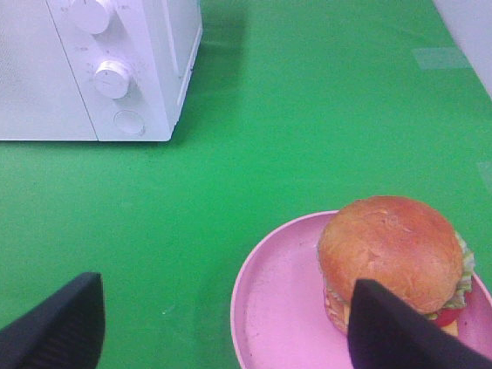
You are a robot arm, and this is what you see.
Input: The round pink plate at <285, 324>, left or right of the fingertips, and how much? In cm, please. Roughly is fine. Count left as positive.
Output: -5
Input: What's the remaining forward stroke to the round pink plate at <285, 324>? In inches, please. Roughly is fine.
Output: 8
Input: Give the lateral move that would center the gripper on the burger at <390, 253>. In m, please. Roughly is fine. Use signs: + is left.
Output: -0.11
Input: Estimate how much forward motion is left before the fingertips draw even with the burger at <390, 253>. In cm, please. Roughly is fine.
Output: 16
